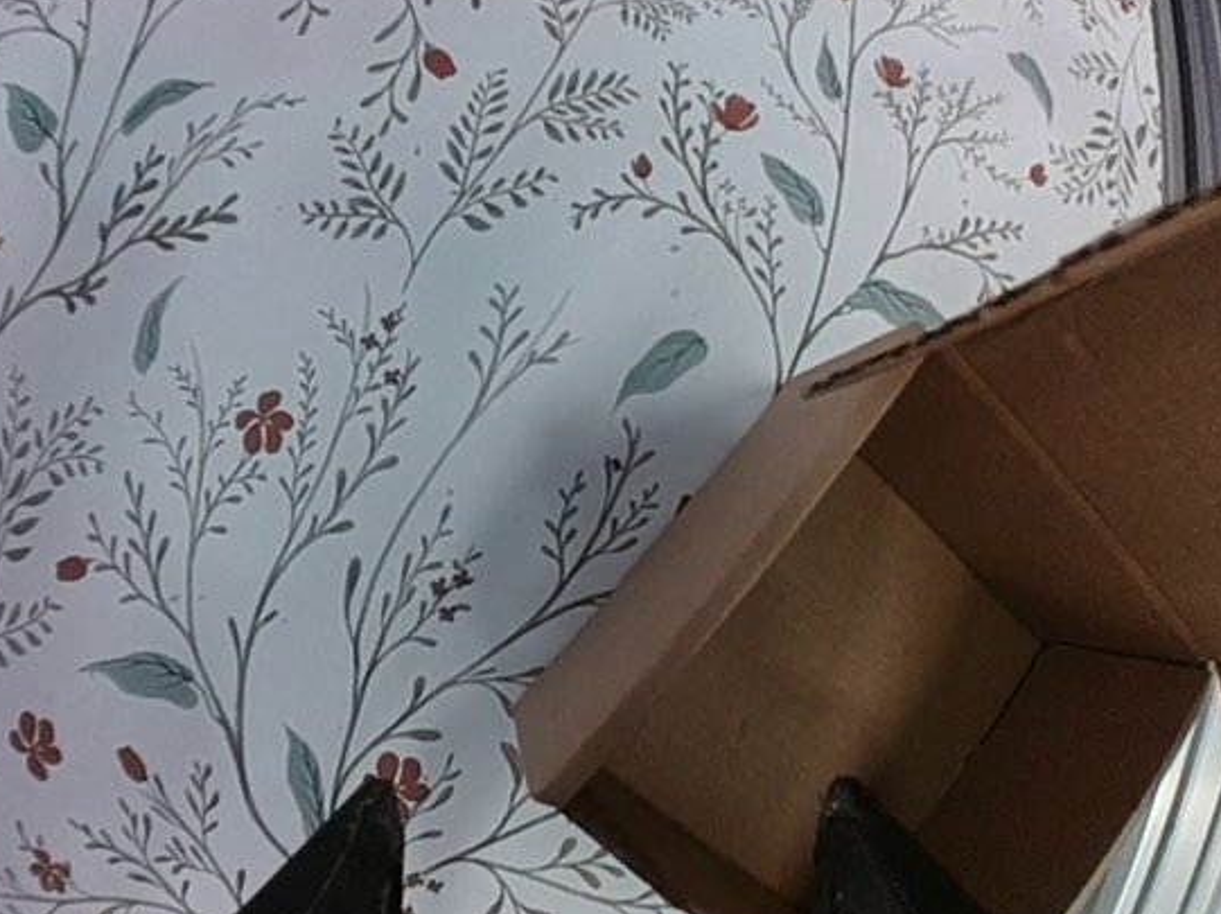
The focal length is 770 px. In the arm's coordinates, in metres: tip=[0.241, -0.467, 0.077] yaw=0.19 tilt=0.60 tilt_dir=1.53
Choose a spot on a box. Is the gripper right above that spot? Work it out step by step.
Box: pixel (964, 578)
Where the gripper would land: (599, 796)
Error right in the image ≈ 0.105 m
Error up in the image ≈ 0.026 m
Image right, in the arm's axes = (cos(yaw), sin(yaw)) = (cos(0.19), sin(0.19)) = (0.982, 0.189)
Image up, in the arm's axes = (-sin(yaw), cos(yaw)) = (-0.189, 0.982)
Move = error right × image right + error up × image up = 0.105 × (0.982, 0.189) + 0.026 × (-0.189, 0.982) = (0.098, 0.045) m
New position = tip + move = (0.241, -0.467) + (0.098, 0.045) = (0.339, -0.422) m
Distance to move = √(0.098² + 0.045²) = 0.108 m
Lined up (within 0.02 m)? 0.108 ≥ 0.02, so no
